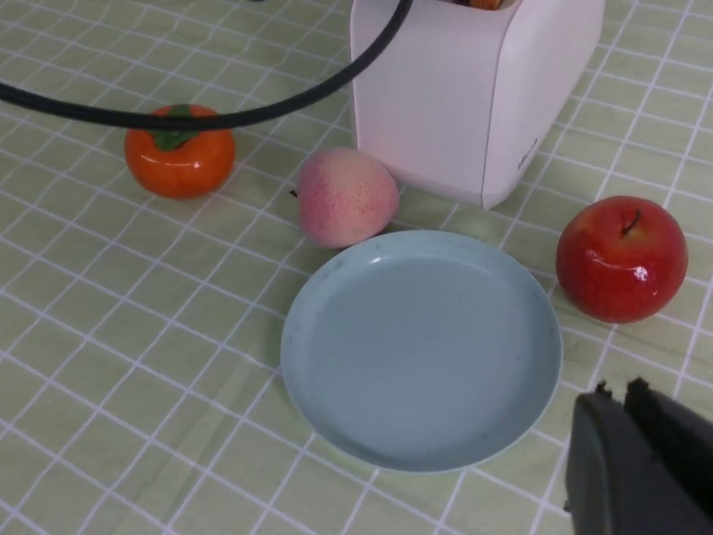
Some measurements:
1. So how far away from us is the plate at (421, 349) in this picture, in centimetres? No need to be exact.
46 centimetres
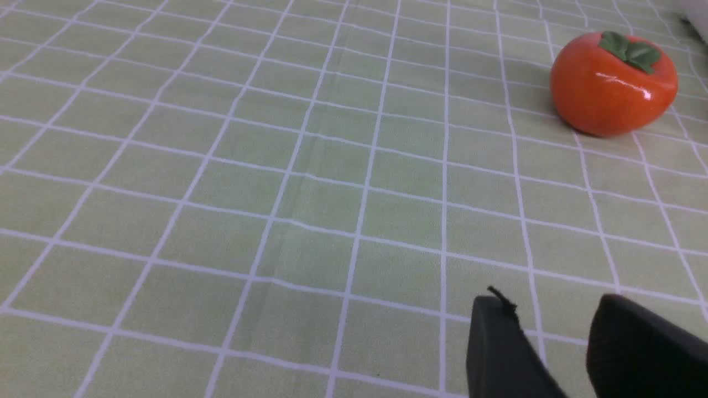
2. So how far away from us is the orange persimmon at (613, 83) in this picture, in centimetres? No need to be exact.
32 centimetres
